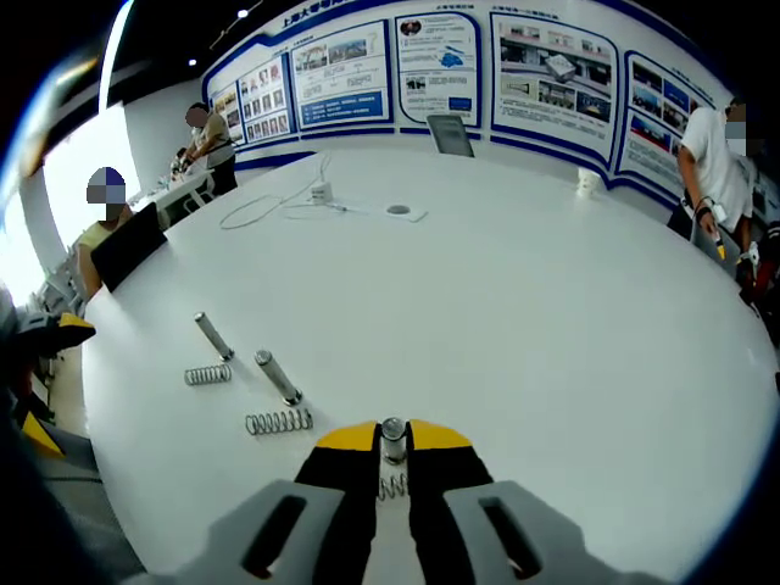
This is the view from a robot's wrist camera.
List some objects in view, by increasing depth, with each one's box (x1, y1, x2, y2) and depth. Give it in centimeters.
metal spring: [378, 473, 408, 501], 12.7 cm
metal spring: [245, 408, 313, 436], 16.5 cm
metal spring: [184, 364, 232, 386], 19.4 cm
white rectangular device: [384, 205, 428, 223], 42.1 cm
white power adapter: [311, 180, 333, 205], 45.2 cm

